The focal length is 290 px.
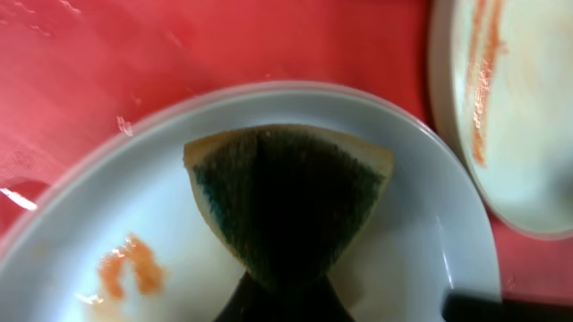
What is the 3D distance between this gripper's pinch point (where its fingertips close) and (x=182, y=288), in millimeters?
36

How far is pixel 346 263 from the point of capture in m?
0.121

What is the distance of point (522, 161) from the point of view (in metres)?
0.160

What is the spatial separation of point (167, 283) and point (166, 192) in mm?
30

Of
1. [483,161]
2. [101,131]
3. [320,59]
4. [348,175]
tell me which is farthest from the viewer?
[483,161]

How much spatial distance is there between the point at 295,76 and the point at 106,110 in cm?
6.6

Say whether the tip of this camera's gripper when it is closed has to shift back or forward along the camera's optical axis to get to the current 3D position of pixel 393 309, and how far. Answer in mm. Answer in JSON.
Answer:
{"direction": "forward", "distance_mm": 35}

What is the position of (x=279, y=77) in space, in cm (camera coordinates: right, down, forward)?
(-0.3, -3.2, 11.2)

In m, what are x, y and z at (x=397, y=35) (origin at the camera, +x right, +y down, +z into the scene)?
(0.051, -0.058, 0.132)

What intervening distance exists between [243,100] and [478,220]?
4.60 inches

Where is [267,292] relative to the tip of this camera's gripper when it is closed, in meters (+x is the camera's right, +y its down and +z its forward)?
(-0.004, -0.004, -0.030)

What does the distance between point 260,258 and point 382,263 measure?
0.082m

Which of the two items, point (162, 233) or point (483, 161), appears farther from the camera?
point (483, 161)

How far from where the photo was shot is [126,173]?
93mm

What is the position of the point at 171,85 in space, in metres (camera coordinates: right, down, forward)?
(-0.039, -0.026, 0.098)

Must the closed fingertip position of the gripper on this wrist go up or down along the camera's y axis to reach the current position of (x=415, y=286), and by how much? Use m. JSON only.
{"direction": "down", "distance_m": 0.024}

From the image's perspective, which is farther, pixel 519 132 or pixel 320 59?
pixel 519 132

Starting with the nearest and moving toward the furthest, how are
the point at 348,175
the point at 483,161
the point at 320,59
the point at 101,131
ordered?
the point at 348,175
the point at 101,131
the point at 320,59
the point at 483,161

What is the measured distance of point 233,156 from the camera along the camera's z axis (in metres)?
0.068

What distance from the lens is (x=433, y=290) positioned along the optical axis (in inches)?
5.27

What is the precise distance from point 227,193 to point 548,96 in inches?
7.59

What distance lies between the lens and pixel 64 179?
3.44 inches

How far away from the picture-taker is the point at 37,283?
0.278 feet

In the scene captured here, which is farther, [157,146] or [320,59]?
[320,59]

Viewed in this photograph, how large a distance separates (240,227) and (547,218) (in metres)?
0.174

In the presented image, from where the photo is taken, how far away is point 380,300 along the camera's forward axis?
129mm

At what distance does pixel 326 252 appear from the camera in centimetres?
6.7
